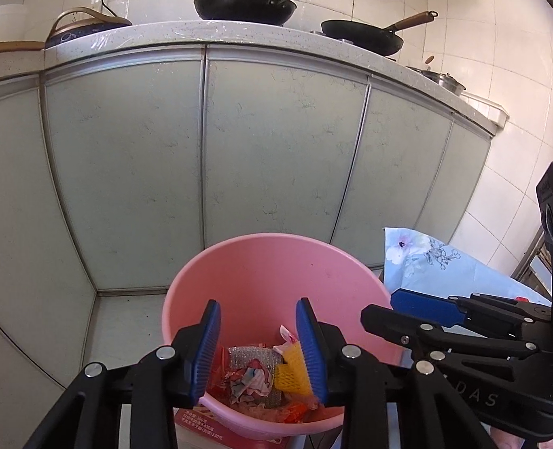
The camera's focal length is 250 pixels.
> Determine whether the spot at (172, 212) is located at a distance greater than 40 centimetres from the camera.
yes
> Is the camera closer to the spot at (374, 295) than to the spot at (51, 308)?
yes
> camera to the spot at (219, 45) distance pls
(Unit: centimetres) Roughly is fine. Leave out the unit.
40
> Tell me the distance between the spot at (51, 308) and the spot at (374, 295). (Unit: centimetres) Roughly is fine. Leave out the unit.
64
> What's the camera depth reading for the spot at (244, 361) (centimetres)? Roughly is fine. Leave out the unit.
31
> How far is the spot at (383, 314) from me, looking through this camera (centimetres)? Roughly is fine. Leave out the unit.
13
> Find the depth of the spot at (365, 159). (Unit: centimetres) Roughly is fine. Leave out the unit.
66
